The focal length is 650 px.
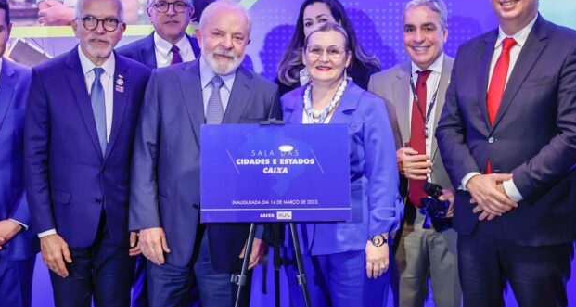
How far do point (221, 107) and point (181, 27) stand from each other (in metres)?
1.30

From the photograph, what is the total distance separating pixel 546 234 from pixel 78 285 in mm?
2253

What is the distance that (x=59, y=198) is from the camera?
323cm

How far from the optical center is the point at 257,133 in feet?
9.42

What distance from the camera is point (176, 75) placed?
3.28m

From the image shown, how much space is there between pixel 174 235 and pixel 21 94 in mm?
1120

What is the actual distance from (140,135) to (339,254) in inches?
45.0

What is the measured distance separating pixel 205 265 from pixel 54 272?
749 mm

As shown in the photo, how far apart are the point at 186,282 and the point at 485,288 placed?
1459 mm

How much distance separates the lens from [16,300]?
3.36 m

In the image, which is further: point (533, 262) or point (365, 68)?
point (365, 68)

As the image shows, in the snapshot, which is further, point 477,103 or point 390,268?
point 390,268

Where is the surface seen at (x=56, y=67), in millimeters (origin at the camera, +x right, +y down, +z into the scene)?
(-1143, -424, 3301)

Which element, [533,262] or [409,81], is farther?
[409,81]

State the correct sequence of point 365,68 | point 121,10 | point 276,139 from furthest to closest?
point 365,68 → point 121,10 → point 276,139

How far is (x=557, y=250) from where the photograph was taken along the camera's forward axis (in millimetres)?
2912

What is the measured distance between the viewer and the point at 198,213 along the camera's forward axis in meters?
3.17

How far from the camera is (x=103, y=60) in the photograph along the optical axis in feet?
11.0

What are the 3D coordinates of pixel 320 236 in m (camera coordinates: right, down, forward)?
(0.16, 0.41, 3.22)

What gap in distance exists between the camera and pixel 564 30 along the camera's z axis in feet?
9.74

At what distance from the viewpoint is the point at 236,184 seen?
287cm

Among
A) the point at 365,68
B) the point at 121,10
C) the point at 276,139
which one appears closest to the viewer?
the point at 276,139

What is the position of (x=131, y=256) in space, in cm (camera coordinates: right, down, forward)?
(-80, 53, 337)
